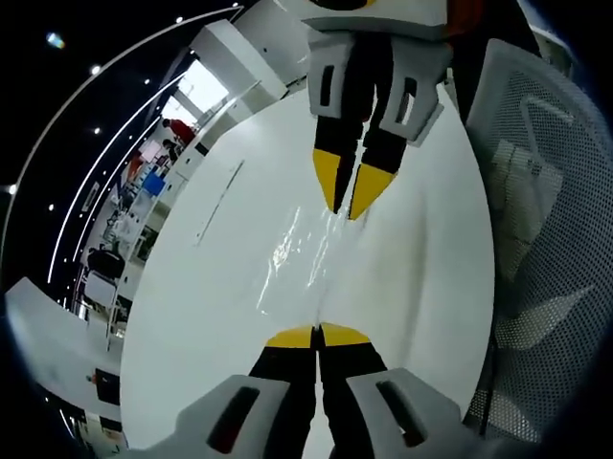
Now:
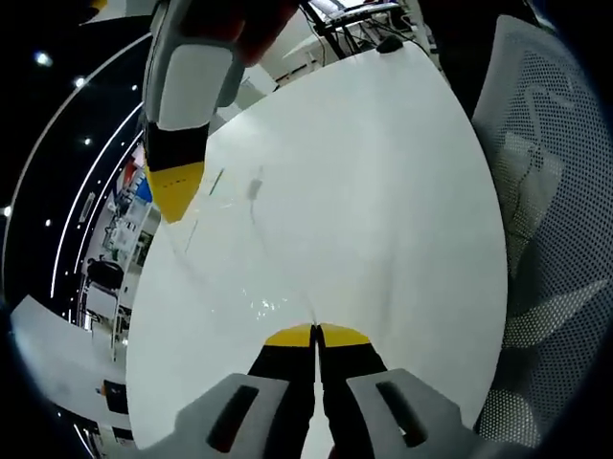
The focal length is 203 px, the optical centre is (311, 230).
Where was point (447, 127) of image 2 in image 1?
[445, 130]
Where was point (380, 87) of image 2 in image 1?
hidden
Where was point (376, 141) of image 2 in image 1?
hidden
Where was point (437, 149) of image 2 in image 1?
[436, 146]
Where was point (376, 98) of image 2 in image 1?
hidden
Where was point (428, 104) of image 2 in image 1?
hidden
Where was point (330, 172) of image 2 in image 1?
hidden
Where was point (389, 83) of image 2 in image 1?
hidden
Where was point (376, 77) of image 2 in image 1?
hidden
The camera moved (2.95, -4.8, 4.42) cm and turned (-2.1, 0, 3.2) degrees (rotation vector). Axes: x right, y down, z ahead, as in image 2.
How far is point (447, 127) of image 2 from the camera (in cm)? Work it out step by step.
Same point in image 1: (445, 130)
Lens distortion: too large to triangulate
Depth by eye ≈ 19.2 cm
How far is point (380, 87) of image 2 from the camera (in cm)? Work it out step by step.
Same point in image 1: hidden, so can't triangulate
Depth by eye ≈ 30.8 cm
